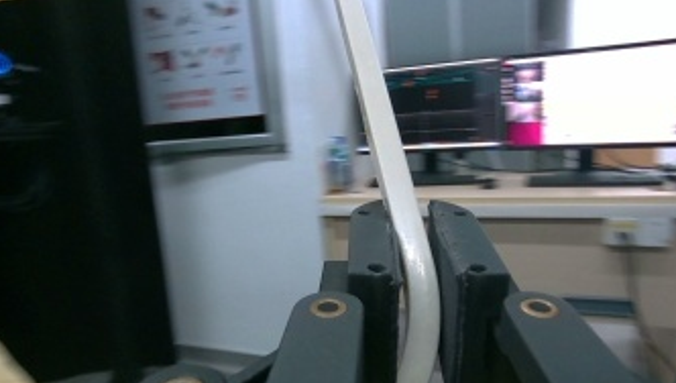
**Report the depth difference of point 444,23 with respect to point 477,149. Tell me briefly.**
Around 0.31 metres deeper.

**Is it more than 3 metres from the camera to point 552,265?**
Nope

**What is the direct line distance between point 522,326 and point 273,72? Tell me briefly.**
The distance is about 1.55 metres.

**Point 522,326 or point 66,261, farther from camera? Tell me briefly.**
Point 66,261 is further.

